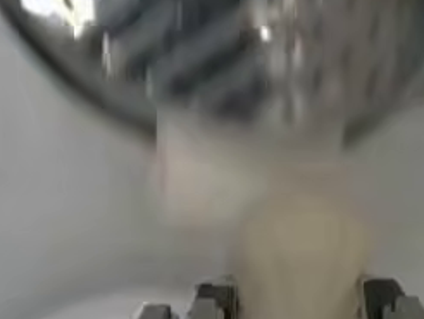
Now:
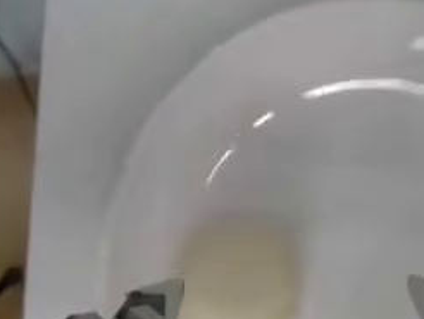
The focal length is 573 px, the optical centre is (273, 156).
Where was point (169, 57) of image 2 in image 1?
out of view
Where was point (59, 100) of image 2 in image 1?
out of view
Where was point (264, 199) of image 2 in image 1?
out of view
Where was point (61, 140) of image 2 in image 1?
out of view
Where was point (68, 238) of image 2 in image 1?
out of view
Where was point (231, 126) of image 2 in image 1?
out of view
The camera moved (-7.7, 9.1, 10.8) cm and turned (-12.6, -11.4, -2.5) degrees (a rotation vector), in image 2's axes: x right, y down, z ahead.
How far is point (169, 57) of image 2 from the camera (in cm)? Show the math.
Same point in image 1: out of view, so can't triangulate
Estimated depth ≈ 34.1 cm
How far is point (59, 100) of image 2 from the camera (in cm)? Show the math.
Same point in image 1: out of view, so can't triangulate
Estimated depth ≈ 34.3 cm
